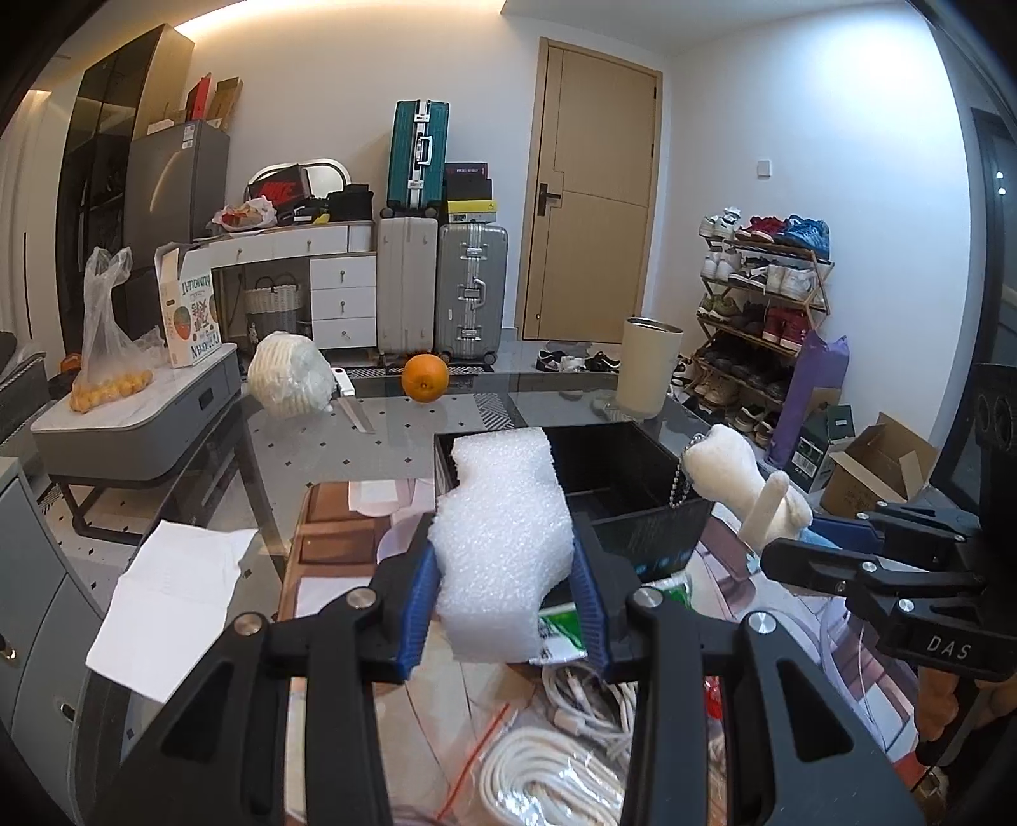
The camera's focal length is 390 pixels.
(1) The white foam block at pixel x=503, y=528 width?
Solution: approximately 38 millimeters
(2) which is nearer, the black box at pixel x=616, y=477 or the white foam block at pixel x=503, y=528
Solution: the white foam block
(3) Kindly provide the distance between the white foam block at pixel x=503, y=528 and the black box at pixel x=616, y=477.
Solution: approximately 269 millimeters
